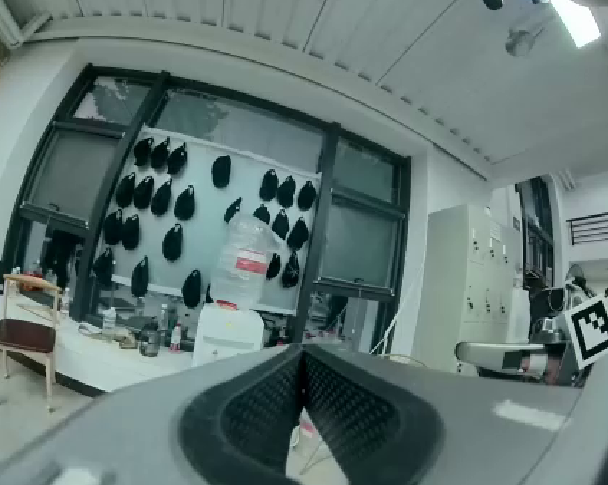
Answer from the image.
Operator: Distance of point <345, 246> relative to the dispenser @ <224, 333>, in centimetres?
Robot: 128.3
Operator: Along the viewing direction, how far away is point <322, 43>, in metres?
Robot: 1.407
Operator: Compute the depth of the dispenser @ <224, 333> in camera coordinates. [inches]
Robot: 35.9
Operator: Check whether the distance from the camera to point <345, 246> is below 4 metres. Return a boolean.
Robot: true
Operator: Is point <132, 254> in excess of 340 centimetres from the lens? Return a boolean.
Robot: false
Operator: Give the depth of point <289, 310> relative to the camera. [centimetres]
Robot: 171.8
